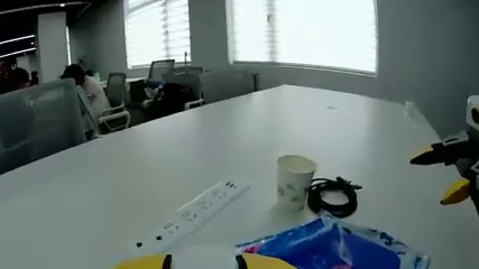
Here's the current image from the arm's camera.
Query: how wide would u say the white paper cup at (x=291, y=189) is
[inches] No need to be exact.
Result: 2 inches
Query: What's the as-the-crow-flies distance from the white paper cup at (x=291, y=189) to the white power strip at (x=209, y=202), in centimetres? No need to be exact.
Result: 15 centimetres
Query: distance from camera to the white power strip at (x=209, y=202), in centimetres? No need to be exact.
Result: 42 centimetres
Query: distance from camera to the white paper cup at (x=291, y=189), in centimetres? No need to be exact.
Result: 37 centimetres
